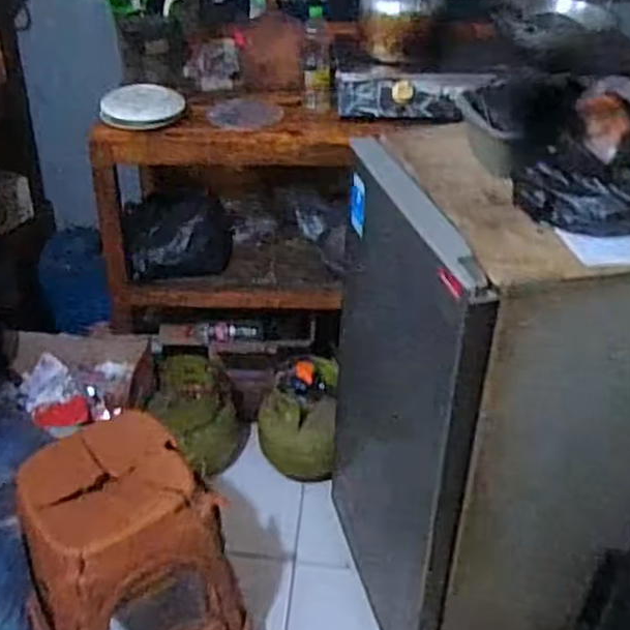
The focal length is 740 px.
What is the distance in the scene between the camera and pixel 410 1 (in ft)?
5.341

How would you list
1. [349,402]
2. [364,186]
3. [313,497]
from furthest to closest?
[313,497], [349,402], [364,186]

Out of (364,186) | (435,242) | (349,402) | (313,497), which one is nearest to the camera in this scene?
(435,242)

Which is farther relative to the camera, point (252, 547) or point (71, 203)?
point (71, 203)

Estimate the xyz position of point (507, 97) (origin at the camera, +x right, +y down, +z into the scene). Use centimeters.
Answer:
(32.0, -36.3, 121.2)

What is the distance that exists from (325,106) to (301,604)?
1.162 metres

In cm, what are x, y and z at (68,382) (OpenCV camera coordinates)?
(-65.0, 17.3, 193.8)

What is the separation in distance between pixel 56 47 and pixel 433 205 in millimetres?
1321

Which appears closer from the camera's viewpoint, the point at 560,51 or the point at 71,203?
the point at 560,51

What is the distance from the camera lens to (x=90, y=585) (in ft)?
4.107

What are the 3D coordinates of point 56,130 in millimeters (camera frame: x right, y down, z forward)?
(-749, -533, 2044)

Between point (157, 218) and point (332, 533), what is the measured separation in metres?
0.891

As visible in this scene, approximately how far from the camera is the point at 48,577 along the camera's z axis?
133.6 cm

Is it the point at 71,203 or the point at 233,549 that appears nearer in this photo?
the point at 233,549

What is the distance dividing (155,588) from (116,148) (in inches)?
35.63

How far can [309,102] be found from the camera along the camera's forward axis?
1.747 metres

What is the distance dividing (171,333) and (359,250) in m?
0.818

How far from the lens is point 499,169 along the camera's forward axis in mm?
1233

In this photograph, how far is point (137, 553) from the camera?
1.293 meters

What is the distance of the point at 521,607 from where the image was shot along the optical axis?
1.515 m

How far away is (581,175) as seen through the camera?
102.8 cm

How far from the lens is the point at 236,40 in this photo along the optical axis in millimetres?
1794

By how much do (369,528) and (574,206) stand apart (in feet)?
3.066
